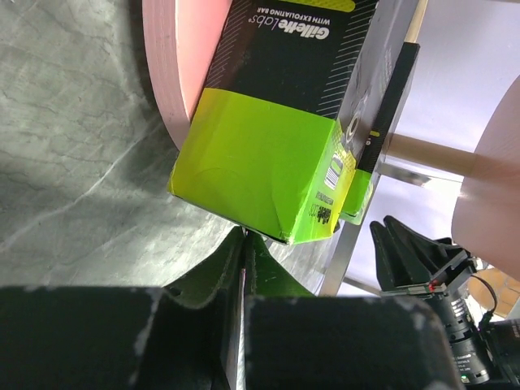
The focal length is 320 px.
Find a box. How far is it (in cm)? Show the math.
Position in the image: (366, 176)
Edge pixels: (350, 222), (413, 43)
Size in pixels = √((413 − 350)² + (222 − 43)²) = 190 px
True size ≈ 19.1 cm
Distance from the camera = focal length × true size ÷ size in pixels = 320 × 19.1 ÷ 190 = 32.2 cm
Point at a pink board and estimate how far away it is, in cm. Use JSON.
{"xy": [183, 28], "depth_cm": 10.9}
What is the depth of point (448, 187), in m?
0.514
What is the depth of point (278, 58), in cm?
11.7
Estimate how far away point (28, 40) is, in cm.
9.3
